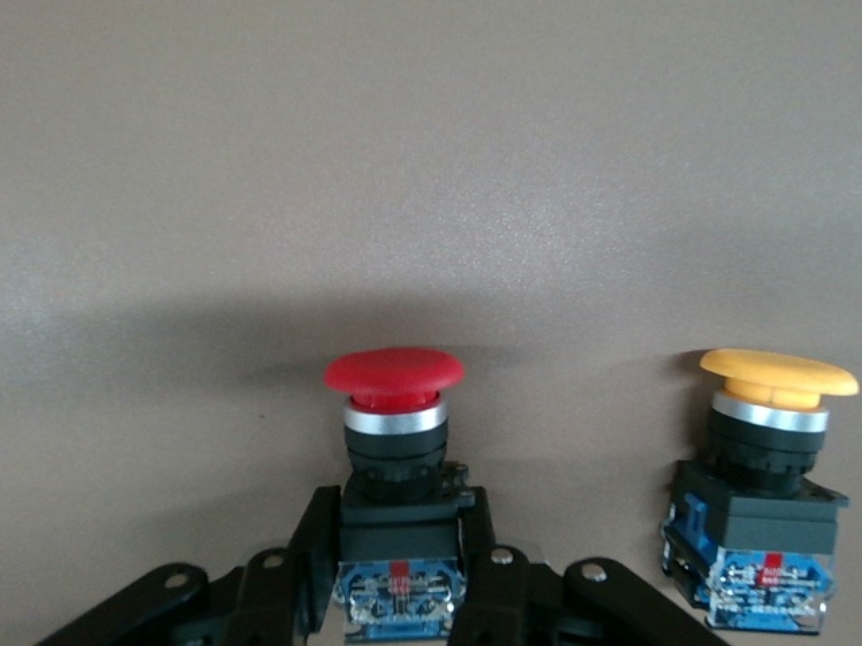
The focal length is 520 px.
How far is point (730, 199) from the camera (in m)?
0.16
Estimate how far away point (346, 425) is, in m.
0.14
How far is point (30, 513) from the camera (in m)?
0.16
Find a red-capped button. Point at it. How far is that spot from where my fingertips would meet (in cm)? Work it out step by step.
Where the fingertips would meet: at (399, 514), depth ≈ 16.4 cm
Red-capped button: at (391, 380), depth ≈ 13.2 cm
Forward = object depth - fingertip depth = 13.2 - 16.4 = -3.2 cm
Right of the fingertips ≈ 0.0 cm
Down from the fingertips ≈ -4.6 cm
Straight-line distance = sqrt(forward^2 + right^2 + down^2) = sqrt((-3.2)^2 + 0.0^2 + (-4.6)^2) = 5.6 cm
